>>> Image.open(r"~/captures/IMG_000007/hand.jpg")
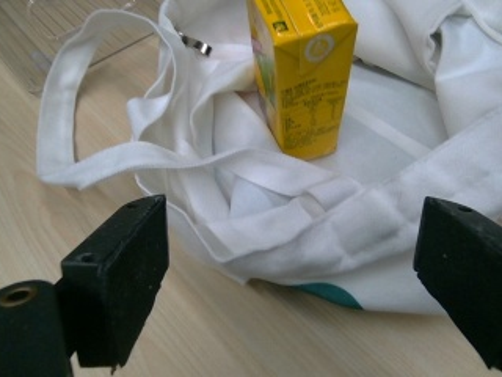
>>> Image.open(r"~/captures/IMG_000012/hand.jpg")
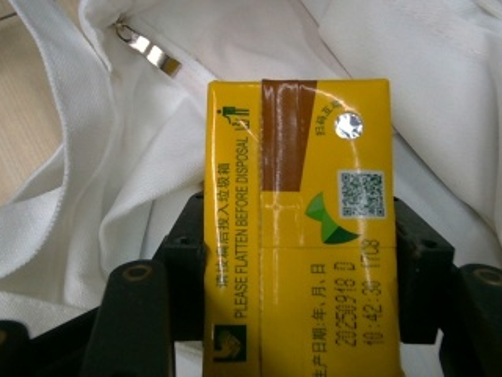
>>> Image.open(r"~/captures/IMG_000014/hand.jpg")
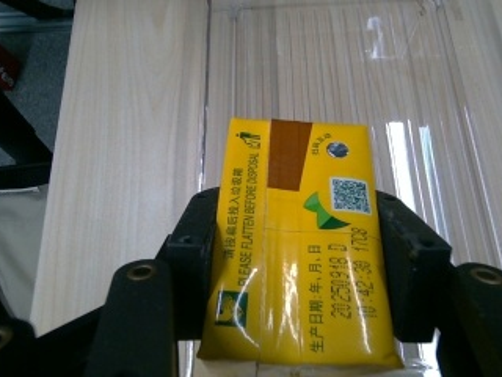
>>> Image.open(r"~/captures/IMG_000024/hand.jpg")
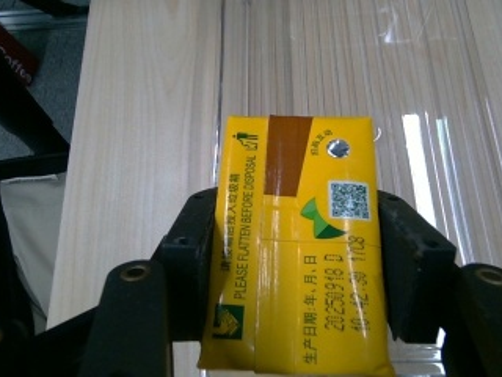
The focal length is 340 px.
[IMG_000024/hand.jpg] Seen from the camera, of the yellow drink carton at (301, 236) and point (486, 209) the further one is point (486, 209).
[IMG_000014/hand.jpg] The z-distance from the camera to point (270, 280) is 0.07m.
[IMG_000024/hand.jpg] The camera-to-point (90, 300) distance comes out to 0.20m.
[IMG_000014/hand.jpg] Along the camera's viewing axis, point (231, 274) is 0.07m out.
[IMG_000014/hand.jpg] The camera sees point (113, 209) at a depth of 0.21m.
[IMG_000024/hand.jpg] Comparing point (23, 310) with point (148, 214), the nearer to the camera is point (148, 214).
